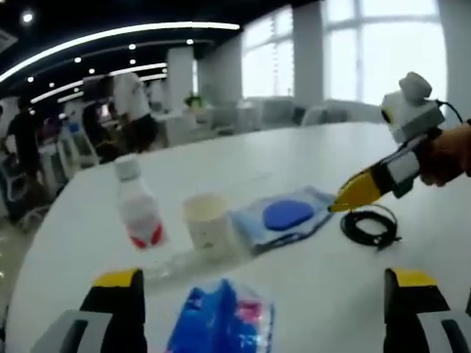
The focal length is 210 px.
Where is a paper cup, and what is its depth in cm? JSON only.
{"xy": [206, 214], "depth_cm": 28.3}
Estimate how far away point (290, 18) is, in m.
2.669
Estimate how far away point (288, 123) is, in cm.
260.9
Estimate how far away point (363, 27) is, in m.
1.808
